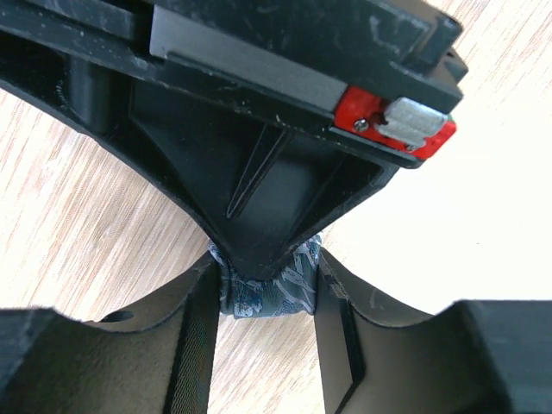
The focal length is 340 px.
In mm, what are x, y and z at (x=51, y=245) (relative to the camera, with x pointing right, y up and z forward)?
(-106, -17, 157)

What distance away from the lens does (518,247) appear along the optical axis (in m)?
0.148

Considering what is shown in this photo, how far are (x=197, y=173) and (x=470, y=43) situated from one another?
121 mm

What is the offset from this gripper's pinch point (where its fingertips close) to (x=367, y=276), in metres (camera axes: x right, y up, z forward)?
(0.045, -0.013, 0.005)

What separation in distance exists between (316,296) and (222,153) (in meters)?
0.055

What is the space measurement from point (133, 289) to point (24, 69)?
0.118m

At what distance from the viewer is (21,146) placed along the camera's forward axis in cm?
14.8

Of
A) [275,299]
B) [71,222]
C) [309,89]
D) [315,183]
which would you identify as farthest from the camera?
[71,222]

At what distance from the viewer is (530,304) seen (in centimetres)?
3.5

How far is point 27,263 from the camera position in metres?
0.159

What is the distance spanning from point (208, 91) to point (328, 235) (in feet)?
0.348

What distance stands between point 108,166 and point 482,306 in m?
0.152

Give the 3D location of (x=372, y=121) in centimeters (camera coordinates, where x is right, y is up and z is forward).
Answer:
(1.6, 1.5, 5.8)

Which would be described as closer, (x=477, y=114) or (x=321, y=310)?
(x=321, y=310)

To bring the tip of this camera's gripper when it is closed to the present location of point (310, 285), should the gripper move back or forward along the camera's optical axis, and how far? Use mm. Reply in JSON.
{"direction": "back", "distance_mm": 21}

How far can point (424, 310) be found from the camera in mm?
156

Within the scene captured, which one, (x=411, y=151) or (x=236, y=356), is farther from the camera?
(x=236, y=356)

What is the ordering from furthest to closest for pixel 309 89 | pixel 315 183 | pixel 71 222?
pixel 71 222
pixel 315 183
pixel 309 89

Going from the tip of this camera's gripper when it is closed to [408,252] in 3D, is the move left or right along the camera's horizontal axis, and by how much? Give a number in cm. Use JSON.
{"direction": "right", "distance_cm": 6.2}

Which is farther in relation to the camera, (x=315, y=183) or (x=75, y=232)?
(x=75, y=232)

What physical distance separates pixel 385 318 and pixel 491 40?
0.127m

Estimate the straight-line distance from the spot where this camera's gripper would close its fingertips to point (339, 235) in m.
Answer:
0.032

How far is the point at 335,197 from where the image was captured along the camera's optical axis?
3.44 inches

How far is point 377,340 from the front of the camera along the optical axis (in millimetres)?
53

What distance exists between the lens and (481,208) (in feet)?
0.478

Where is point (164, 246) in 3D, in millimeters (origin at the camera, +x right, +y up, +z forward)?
(-52, -17, 155)

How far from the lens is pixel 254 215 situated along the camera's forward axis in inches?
4.09
